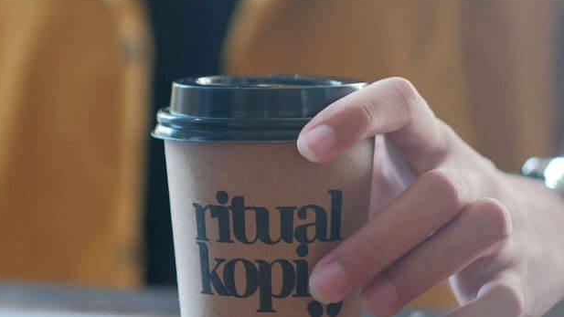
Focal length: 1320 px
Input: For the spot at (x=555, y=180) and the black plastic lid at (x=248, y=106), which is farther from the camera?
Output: It would be the spot at (x=555, y=180).
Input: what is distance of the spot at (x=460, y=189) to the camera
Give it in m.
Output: 0.529 m.
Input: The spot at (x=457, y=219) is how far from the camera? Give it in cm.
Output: It's about 53.3 cm away.
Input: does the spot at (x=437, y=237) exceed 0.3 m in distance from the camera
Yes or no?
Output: Yes
